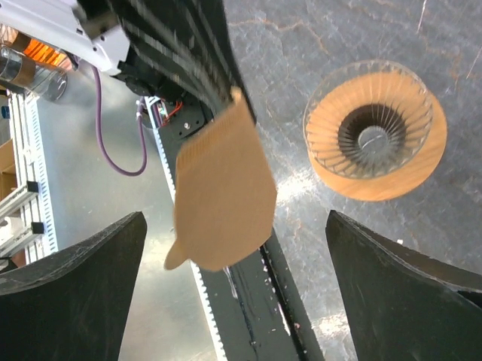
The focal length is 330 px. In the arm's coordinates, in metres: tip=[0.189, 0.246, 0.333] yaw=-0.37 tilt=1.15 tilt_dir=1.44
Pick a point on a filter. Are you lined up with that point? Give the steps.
Filter: at (368, 112)
Going straight down, the gripper lands at: (235, 219)
Error right in the picture ≈ 0.047 m
Error up in the picture ≈ 0.111 m
Picture right, in the arm's axes = (cos(yaw), sin(yaw)) = (cos(-0.37), sin(-0.37)) = (0.932, -0.362)
Picture up, in the arm's axes = (-sin(yaw), cos(yaw)) = (0.362, 0.932)
Move = error right * picture right + error up * picture up = 0.047 * (0.932, -0.362) + 0.111 * (0.362, 0.932) = (0.084, 0.086) m
Target = tip + move = (0.189, 0.246) + (0.084, 0.086) = (0.273, 0.332) m
Length of the move = sqrt(0.084^2 + 0.086^2) = 0.120 m
Lined up (within 0.02 m)? 0.120 >= 0.02, so no
